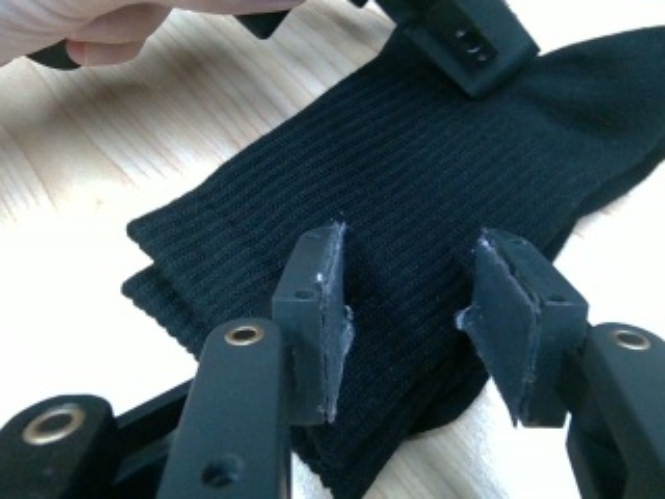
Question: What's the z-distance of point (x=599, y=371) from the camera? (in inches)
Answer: 2 in

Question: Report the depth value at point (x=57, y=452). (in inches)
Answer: 2 in

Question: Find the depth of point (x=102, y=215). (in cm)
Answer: 15 cm

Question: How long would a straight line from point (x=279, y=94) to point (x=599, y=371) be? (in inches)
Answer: 6 in

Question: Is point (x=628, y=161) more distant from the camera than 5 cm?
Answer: yes

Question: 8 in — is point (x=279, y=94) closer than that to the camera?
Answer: yes

